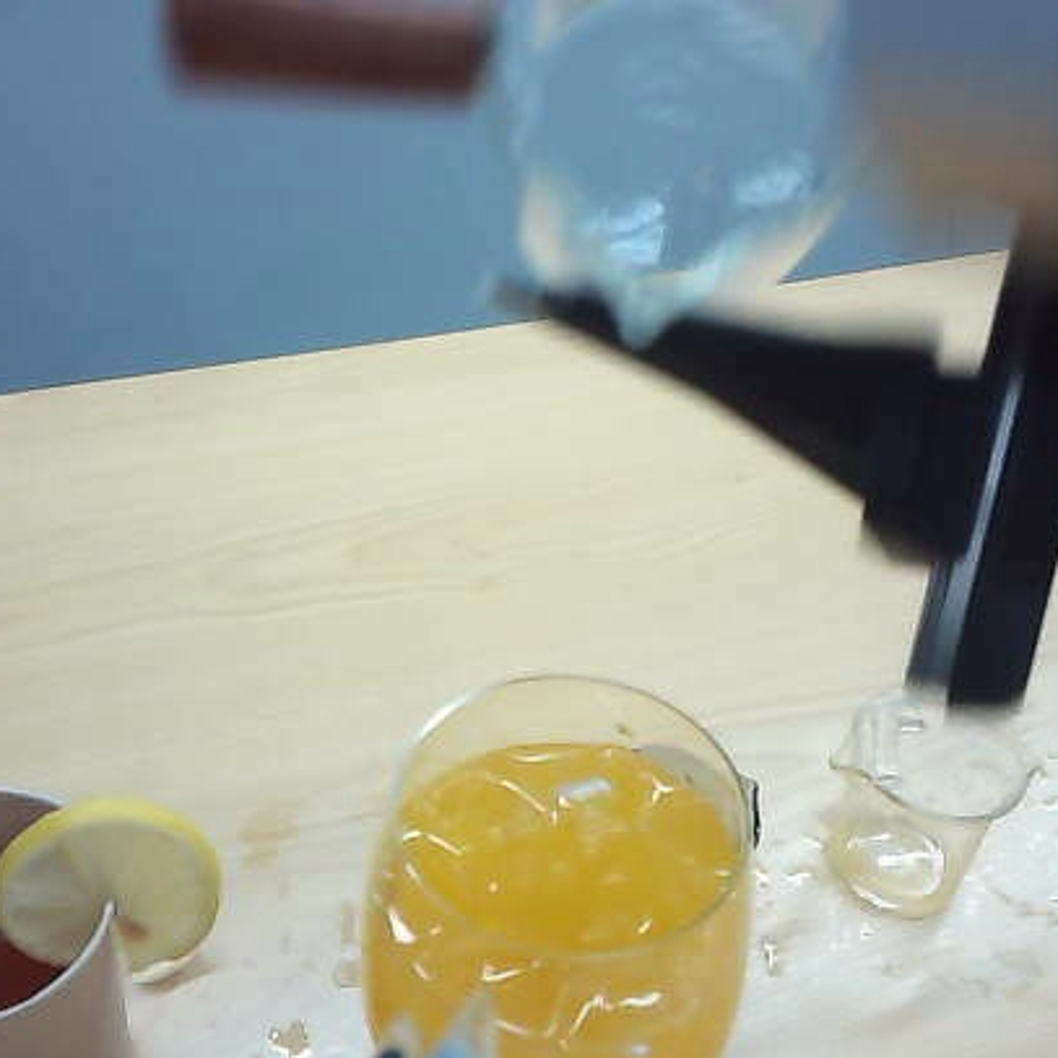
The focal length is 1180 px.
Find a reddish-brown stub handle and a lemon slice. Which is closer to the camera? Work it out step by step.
Reddish-brown stub handle: pixel (360, 45), depth ≈ 17.0 cm
Lemon slice: pixel (100, 851), depth ≈ 31.0 cm
Compare the depths: 17.0 < 31.0
Closer to the camera: reddish-brown stub handle
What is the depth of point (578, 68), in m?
0.169
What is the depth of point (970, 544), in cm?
17.2
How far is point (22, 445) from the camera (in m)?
0.619
